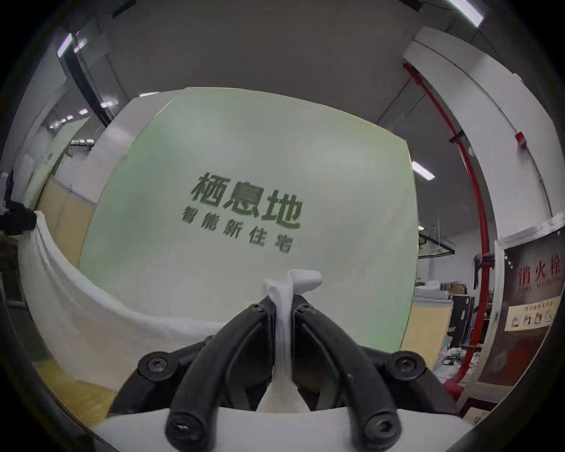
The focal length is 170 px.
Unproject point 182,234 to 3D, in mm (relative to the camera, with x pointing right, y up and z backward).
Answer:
(-254, -22, -379)

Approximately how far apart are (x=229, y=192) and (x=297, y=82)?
4029 millimetres

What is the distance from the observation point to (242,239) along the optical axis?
39.4 centimetres

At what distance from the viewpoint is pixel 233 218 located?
40.8 cm

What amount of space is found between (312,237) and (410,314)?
43.4cm

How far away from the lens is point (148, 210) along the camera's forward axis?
382mm

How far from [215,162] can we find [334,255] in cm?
42.2

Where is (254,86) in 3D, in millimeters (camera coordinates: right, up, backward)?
(-678, 3429, -3146)

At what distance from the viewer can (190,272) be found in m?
0.355

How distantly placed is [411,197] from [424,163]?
4519 mm

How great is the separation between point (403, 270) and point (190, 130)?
851mm

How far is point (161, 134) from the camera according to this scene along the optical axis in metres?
0.465

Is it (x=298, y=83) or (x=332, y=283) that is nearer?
(x=332, y=283)

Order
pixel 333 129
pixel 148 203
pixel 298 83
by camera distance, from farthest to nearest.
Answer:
pixel 298 83
pixel 333 129
pixel 148 203

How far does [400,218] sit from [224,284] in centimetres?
55.6

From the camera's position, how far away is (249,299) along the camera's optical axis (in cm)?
35.6

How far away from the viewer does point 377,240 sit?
0.432 m

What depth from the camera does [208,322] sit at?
1.073 ft

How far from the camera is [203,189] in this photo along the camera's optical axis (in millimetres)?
421

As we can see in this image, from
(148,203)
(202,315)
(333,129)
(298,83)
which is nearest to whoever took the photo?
(202,315)

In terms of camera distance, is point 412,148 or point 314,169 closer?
point 314,169

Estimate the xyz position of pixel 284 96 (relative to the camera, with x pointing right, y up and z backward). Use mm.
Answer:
(9, 552, -576)

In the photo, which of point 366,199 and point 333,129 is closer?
point 366,199
